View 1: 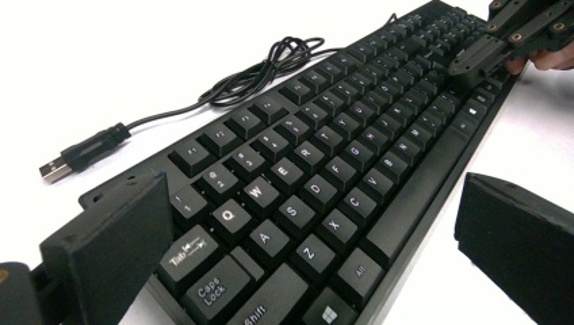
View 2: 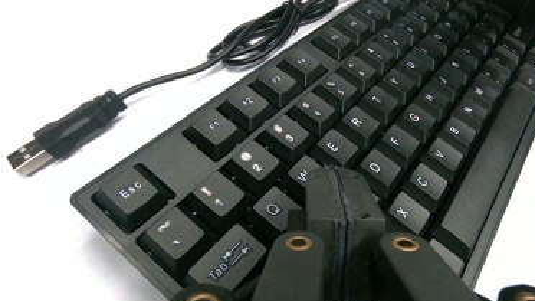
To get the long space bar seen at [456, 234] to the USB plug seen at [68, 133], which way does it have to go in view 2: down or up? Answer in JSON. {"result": "up"}
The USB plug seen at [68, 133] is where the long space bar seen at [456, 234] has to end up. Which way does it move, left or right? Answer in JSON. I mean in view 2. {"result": "left"}
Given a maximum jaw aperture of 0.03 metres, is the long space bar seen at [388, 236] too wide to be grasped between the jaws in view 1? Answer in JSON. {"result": false}
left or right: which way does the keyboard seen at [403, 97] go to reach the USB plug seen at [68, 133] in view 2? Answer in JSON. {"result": "left"}
